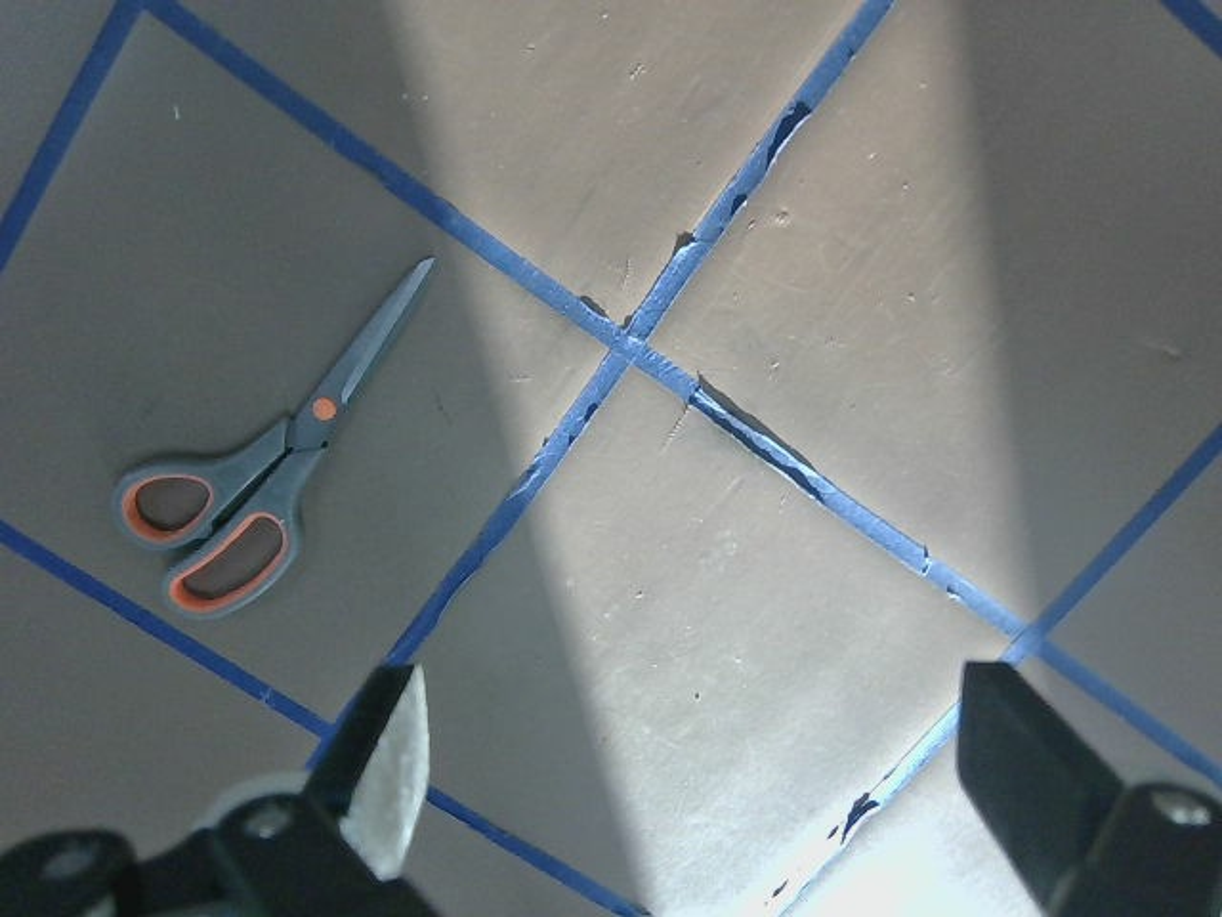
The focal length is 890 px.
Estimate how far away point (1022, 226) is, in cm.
36.5
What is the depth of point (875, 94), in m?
0.35
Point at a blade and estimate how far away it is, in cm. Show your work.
Position in the image: (337, 390)
Edge pixels: (297, 447), (422, 260)
Size in pixels = √((422 - 297)² + (447 - 260)²) = 225 px
True size ≈ 9.8 cm
Depth = focal length × true size / size in pixels = 890 × 9.8 / 225 = 38.8 cm
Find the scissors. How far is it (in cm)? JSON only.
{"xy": [235, 501], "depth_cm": 39.5}
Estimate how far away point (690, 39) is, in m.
0.35
